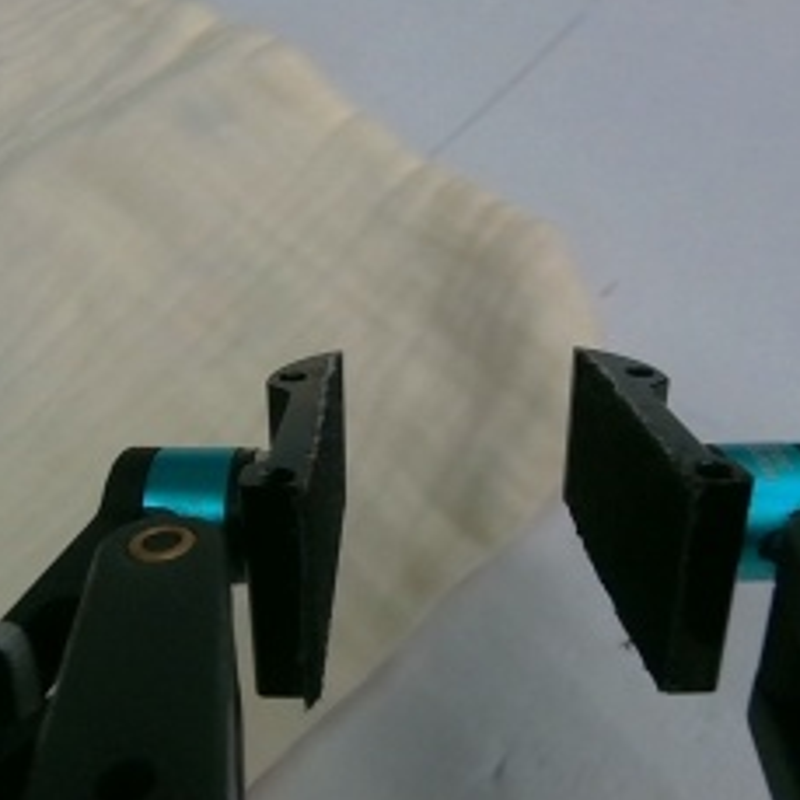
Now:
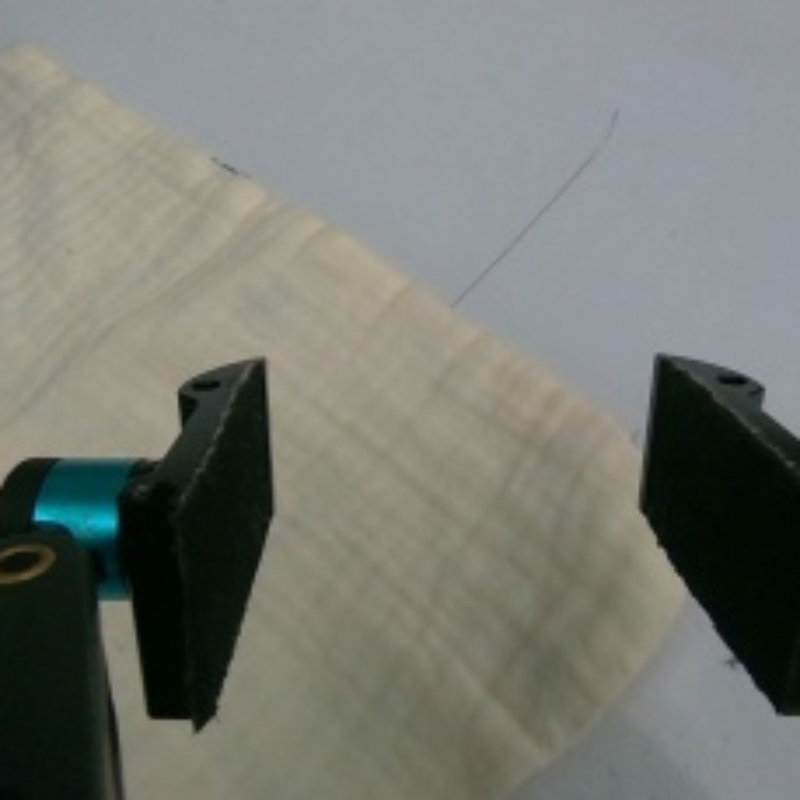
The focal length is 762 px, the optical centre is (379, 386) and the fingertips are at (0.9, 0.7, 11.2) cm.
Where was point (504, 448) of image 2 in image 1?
[440, 264]
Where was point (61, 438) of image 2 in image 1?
out of view
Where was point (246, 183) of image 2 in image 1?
[197, 5]
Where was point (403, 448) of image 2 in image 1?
[344, 271]
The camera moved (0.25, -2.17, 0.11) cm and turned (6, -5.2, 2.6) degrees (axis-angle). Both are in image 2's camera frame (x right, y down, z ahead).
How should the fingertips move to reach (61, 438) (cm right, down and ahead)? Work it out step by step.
Same point in image 1: out of view, so can't triangulate
Depth ~ 18.9 cm
Right of the camera = (x - centre x) * depth / focal length = (61 - 379) * 18.9 / 762 = -7.9 cm
Down from the camera = (y - centre y) * depth / focal length = (438 - 386) * 18.9 / 762 = 1.3 cm
From the fingertips = (right, down, depth) - fingertips = (-7.9, 1.3, 18.9) - (0.9, 0.7, 11.2) = (-8.8, 0.6, 7.7) cm
Between the fingers? no
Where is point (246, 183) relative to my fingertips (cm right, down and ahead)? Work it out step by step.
Same point in image 1: (197, 5)
Lens distortion: small
With the camera's turn undone = (197, 5) rotated by (-6, 5.2, -2.6) degrees = (261, 112)
Disparity in y = 112 - 183 = -71 px
Pixels from centre = 112 - 386 = -274 px
Depth = (focal length * move down - pixels from centre * move ahead) / disparity = (762 * (-2.17) - (-274) * 0.11) / (-71) = (-1653.54 - (-30.14)) / (-71) = -1623.4 / (-71) = 22.9 cm
Right of the camera = (x - centre x) * depth / focal length = (246 - 379) * 22.9 / 762 = -4.0 cm
Down from the camera = (y - centre y) * depth / focal length = (183 - 386) * 22.9 / 762 = -6.1 cm
From the fingertips = (right, down, depth) - fingertips = (-4.0, -6.1, 22.9) - (0.9, 0.7, 11.2) = (-4.9, -6.8, 11.7) cm
Between the fingers? no
